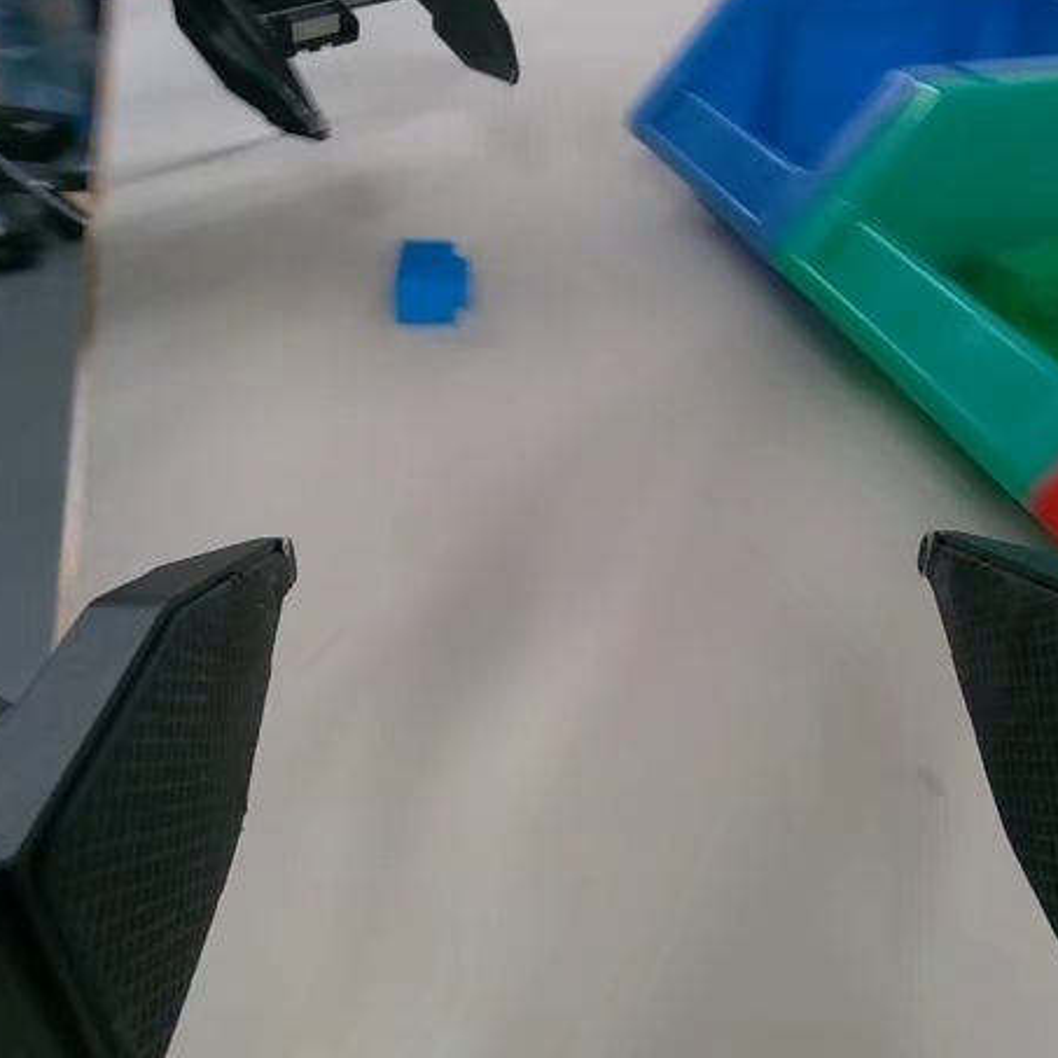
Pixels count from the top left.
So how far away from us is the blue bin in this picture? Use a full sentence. The distance from the camera to the blue bin is 14.5 inches.
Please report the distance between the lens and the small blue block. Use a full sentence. From where the picture was taken, the small blue block is about 11.6 inches away.
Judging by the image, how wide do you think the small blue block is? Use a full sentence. A gripper closing on the small blue block needs an opening of about 0.9 inches.
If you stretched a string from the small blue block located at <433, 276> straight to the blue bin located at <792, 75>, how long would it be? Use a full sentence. The small blue block located at <433, 276> and the blue bin located at <792, 75> are 7.1 inches apart.
